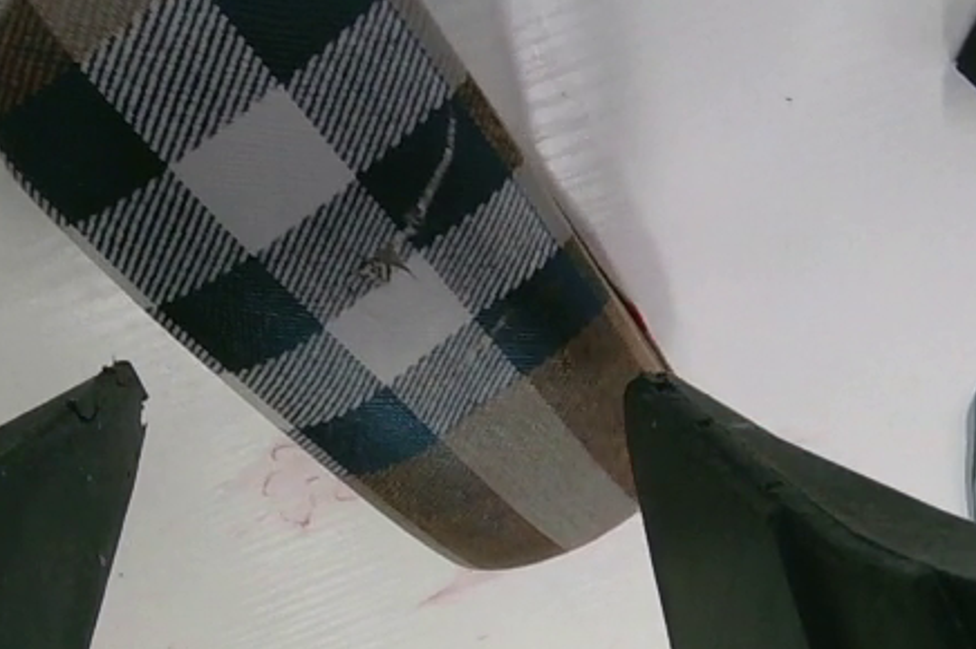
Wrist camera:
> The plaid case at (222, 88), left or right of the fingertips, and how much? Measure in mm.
Estimate: 19 millimeters left.
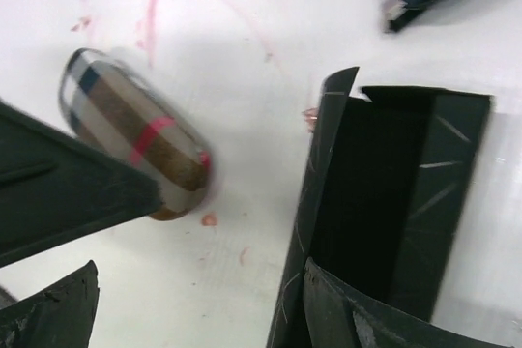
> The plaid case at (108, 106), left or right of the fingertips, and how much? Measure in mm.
Estimate: 64 millimeters left.
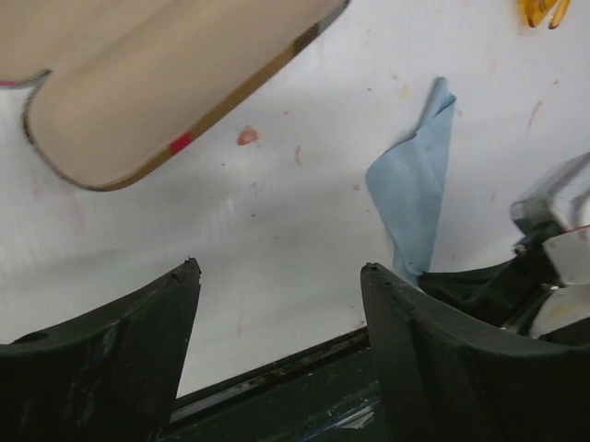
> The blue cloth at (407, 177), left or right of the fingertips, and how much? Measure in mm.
Estimate: 88 millimeters right.
